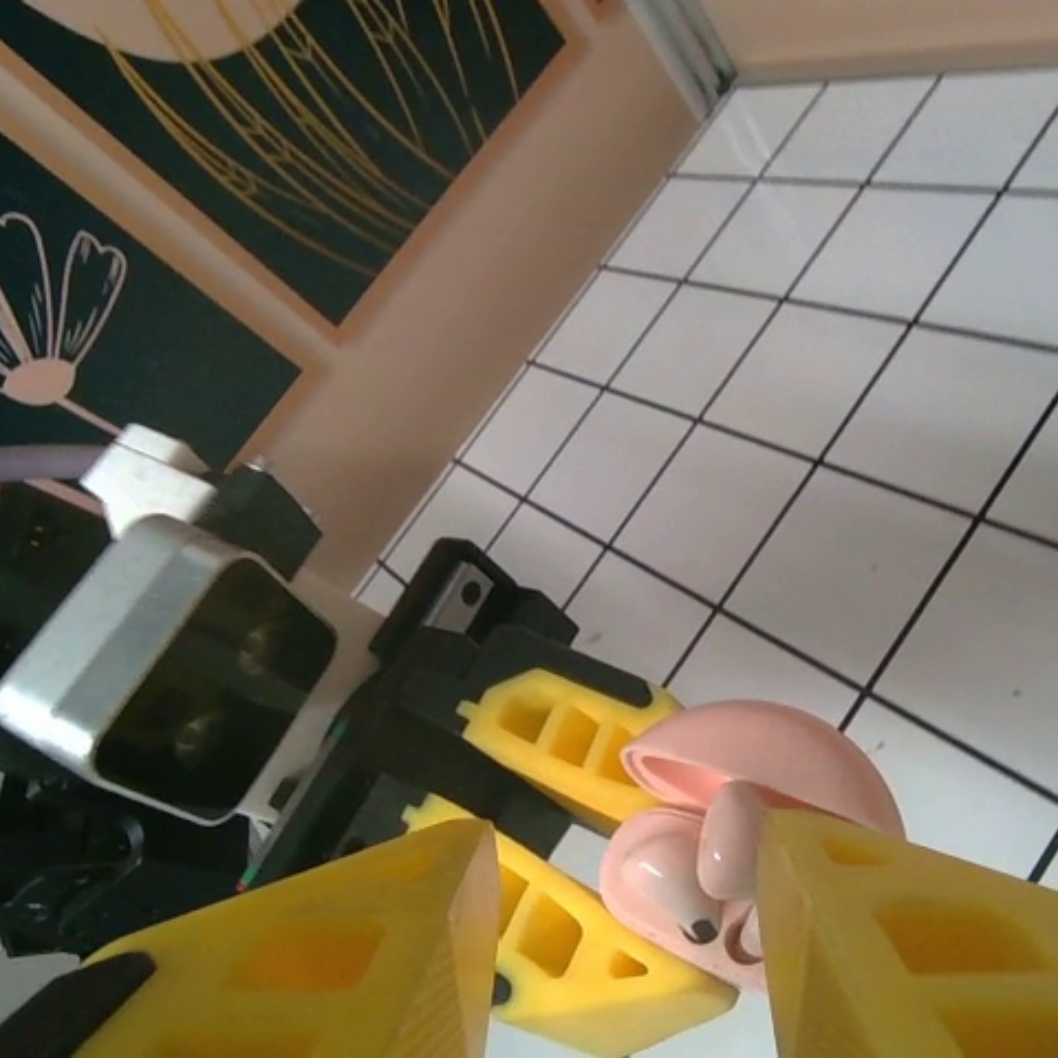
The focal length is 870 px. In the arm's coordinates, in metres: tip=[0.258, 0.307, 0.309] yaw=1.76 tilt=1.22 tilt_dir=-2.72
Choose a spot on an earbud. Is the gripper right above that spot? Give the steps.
Earbud: at (662, 860)
Spot straight below the gripper: below the image
Error right in the image: about -0.017 m
Error up in the image: about 0.014 m
Image right, in the arm's axes = (cos(yaw), sin(yaw)) = (cos(1.76), sin(1.76)) = (-0.188, 0.982)
Image up, in the arm's axes = (-sin(yaw), cos(yaw)) = (-0.982, -0.188)
Move = error right * image right + error up * image up = -0.017 * (-0.188, 0.982) + 0.014 * (-0.982, -0.188) = (-0.011, -0.019) m
New position = tip + move = (0.258, 0.307) + (-0.011, -0.019) = (0.247, 0.288) m
Length of the move = sqrt((-0.011)^2 + (-0.019)^2) = 0.022 m
Lined up (within 0.02 m)? 0.022 >= 0.02, so no
